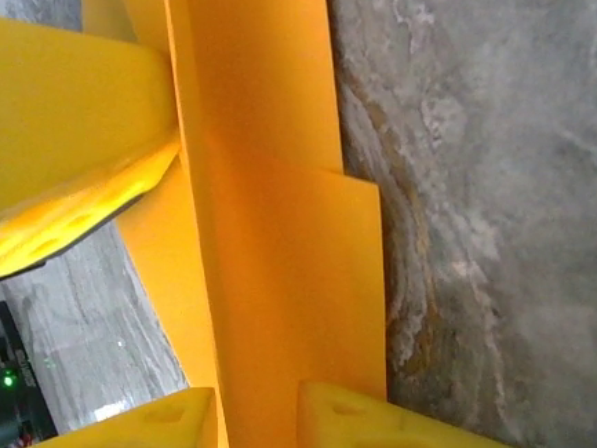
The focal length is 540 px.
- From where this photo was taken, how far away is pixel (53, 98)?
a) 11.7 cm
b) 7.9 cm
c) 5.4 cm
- b)
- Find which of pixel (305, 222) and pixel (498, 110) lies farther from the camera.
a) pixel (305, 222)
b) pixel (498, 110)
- a)
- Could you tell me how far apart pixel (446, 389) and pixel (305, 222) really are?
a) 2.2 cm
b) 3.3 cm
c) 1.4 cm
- b)
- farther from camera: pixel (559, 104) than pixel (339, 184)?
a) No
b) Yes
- a)
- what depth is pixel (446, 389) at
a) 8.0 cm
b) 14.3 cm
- a)
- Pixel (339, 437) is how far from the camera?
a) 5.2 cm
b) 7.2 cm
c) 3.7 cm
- b)
